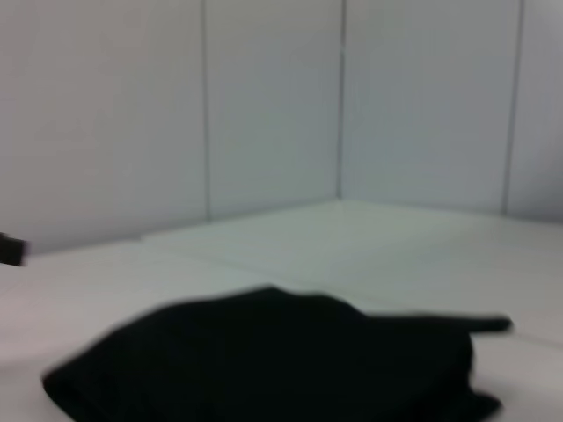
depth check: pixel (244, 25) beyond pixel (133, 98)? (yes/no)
yes

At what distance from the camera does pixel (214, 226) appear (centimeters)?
101.6

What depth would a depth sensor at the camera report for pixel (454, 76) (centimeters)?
109.3

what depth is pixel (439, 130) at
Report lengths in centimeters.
113.9

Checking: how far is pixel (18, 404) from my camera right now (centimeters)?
36.2

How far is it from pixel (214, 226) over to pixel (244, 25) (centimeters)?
40.1

